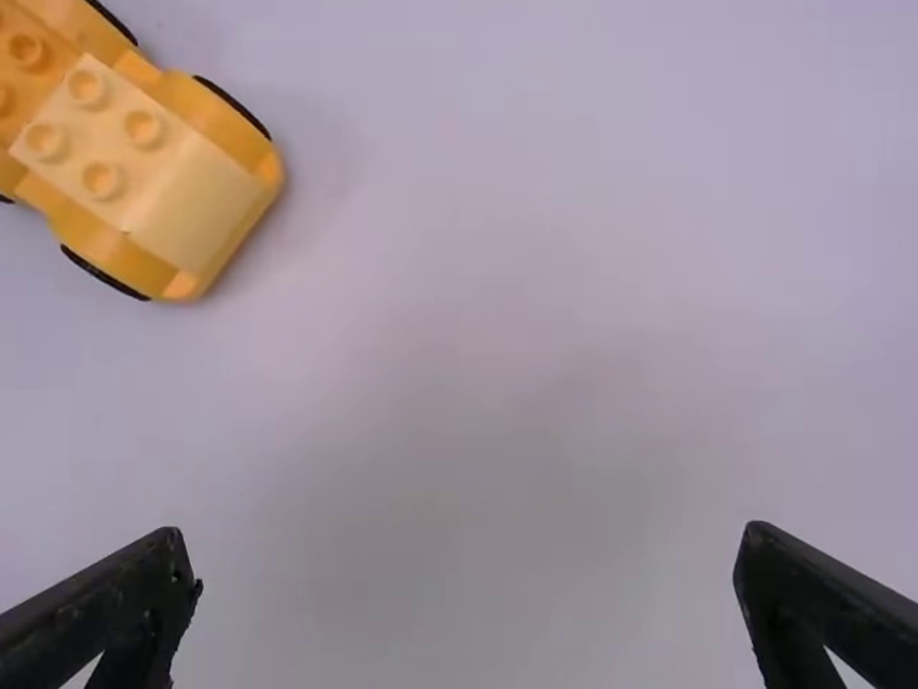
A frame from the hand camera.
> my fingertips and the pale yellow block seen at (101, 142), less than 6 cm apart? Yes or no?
no
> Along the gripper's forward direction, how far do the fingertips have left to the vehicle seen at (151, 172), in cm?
approximately 7.3 cm
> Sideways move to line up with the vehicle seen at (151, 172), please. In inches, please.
3.1 in to the left
